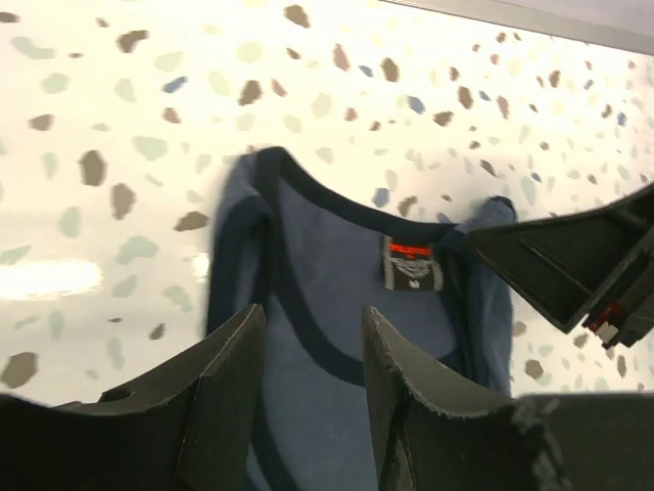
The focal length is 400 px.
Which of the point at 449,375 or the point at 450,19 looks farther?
the point at 450,19

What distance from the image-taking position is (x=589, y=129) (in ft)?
1.25

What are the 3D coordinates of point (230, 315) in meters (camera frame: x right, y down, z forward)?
(-0.062, 0.040, 0.238)

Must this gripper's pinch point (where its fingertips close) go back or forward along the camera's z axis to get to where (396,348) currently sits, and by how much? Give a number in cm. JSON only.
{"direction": "back", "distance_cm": 4.8}

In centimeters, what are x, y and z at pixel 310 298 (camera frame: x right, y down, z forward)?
(-1.5, 3.2, 26.1)

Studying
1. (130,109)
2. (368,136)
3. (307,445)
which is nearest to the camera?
(130,109)

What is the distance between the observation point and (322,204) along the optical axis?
0.878ft

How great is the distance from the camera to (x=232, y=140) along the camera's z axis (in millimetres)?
253

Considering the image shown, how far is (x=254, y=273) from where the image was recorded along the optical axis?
243 millimetres

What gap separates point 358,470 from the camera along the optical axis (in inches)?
10.54

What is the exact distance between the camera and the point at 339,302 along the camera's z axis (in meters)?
0.27

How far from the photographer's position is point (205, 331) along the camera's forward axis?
9.38 inches

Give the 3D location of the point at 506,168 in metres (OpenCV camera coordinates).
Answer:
(0.147, -0.068, 0.337)

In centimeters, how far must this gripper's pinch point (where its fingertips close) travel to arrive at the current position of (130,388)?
7.8

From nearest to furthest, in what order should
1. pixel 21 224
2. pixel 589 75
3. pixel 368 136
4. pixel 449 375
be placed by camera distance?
pixel 449 375 < pixel 21 224 < pixel 368 136 < pixel 589 75

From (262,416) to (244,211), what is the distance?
126 millimetres

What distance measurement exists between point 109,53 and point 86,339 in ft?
0.54

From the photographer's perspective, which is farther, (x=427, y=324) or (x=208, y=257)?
(x=427, y=324)

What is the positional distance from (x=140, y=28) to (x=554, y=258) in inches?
10.85

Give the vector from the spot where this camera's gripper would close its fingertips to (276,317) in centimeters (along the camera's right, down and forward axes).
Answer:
(-2.7, 1.8, 9.8)

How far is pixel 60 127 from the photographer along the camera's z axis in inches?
8.59

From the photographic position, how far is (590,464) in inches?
1.19

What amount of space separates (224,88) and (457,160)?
183 mm

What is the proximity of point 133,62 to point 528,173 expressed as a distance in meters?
0.31

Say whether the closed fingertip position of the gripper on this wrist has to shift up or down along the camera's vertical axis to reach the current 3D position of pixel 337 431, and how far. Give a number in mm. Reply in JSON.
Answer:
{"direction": "down", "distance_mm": 97}

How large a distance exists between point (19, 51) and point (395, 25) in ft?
0.81

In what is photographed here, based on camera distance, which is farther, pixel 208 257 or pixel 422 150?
pixel 422 150
